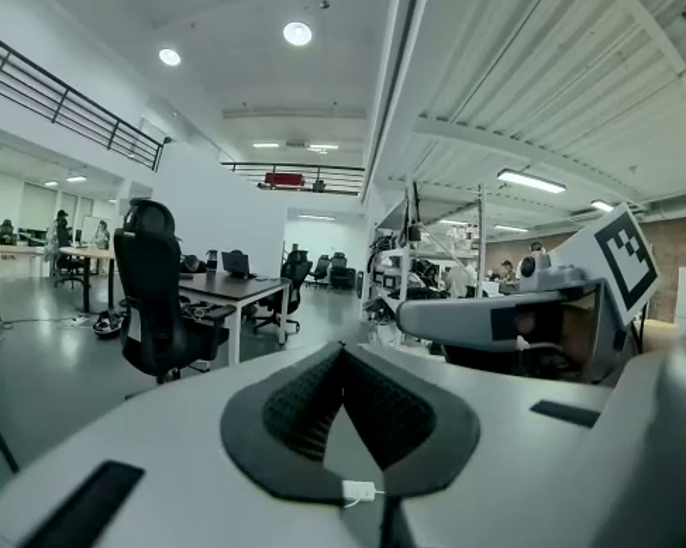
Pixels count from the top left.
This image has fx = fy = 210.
Between pixel (171, 183) and pixel (420, 127), the more distant from the lens is pixel (171, 183).
Looking through the camera, pixel (197, 159) is about 4.3 m away.
The range from the camera to pixel (282, 186) is 6.3 m.
Depth comparison of pixel (228, 258) and pixel (482, 234): the farther is pixel (228, 258).
The photo places pixel (471, 326) at a depth of 0.1 m.
